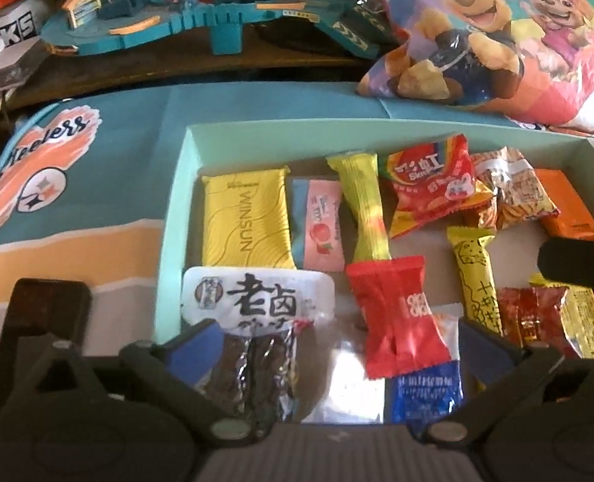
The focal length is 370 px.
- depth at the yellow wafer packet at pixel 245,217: 253 millimetres
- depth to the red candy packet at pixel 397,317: 197 millimetres
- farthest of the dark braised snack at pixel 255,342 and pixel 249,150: pixel 249,150
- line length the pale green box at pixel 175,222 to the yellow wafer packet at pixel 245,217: 51 millimetres
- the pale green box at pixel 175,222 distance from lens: 223 millimetres
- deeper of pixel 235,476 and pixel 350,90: pixel 350,90
